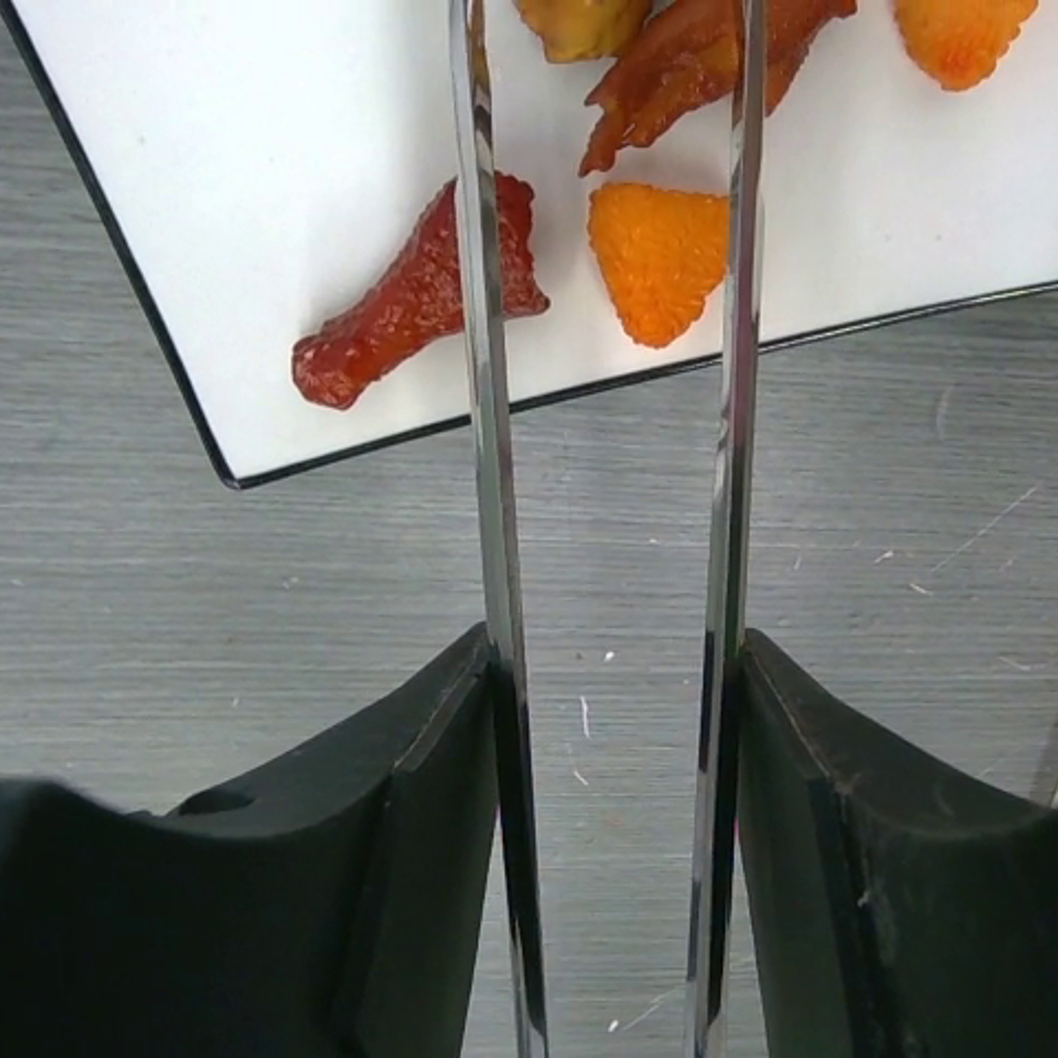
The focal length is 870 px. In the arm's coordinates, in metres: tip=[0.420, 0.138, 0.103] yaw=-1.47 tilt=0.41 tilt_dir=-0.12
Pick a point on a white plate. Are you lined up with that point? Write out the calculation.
White plate: at (261, 144)
Going straight down, the gripper lands at: (590, 453)
Offset right in the image ≈ -0.066 m
Offset up in the image ≈ 0.077 m
Image right, in the arm's axes = (cos(yaw), sin(yaw)) = (cos(-1.47), sin(-1.47)) = (0.101, -0.995)
Image up, in the arm's axes = (-sin(yaw), cos(yaw)) = (0.995, 0.101)
Move = offset right × image right + offset up × image up = -0.066 × (0.101, -0.995) + 0.077 × (0.995, 0.101) = (0.070, 0.073) m
New position = tip + move = (0.420, 0.138) + (0.070, 0.073) = (0.490, 0.211) m
Distance to move = √(0.070² + 0.073²) = 0.101 m
Lined up (within 0.02 m)? 0.101 ≥ 0.02, so no
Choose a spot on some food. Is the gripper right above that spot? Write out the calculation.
Food: at (413, 307)
Going straight down, the gripper lands at: (590, 453)
Offset right in the image ≈ -0.037 m
Offset up in the image ≈ 0.046 m
Image right, in the arm's axes = (cos(yaw), sin(yaw)) = (cos(-1.47), sin(-1.47)) = (0.101, -0.995)
Image up, in the arm's axes = (-sin(yaw), cos(yaw)) = (0.995, 0.101)
Move = offset right × image right + offset up × image up = -0.037 × (0.101, -0.995) + 0.046 × (0.995, 0.101) = (0.042, 0.041) m
New position = tip + move = (0.420, 0.138) + (0.042, 0.041) = (0.462, 0.179) m
Distance to move = √(0.042² + 0.041²) = 0.059 m
Lined up (within 0.02 m)? 0.059 ≥ 0.02, so no
